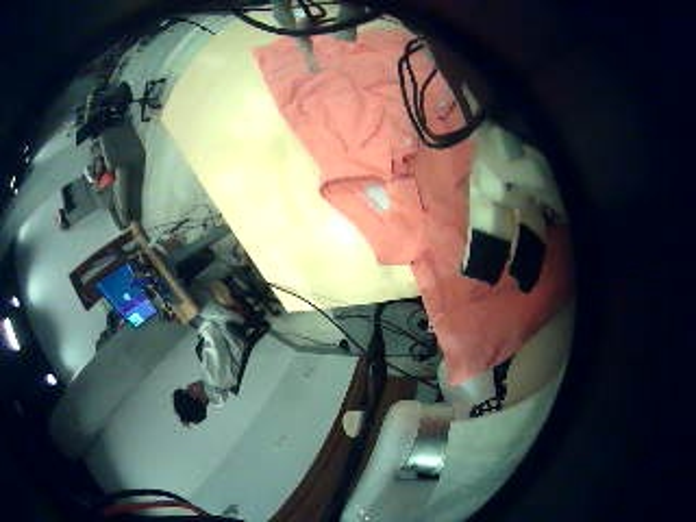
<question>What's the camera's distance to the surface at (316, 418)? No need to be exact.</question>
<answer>49 in</answer>
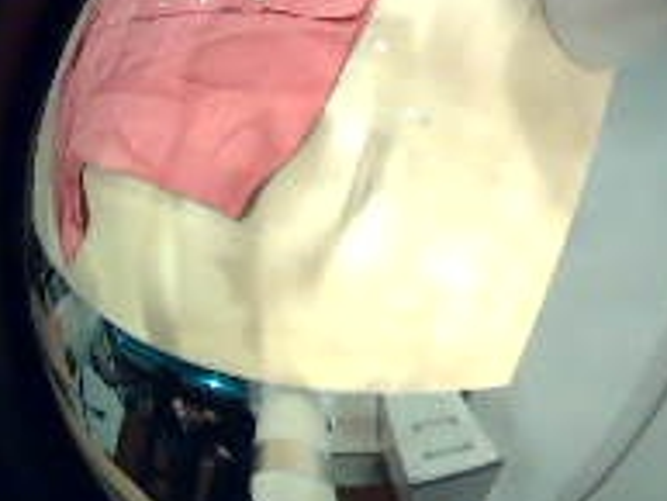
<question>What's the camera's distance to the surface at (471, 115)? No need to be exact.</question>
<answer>9 in</answer>
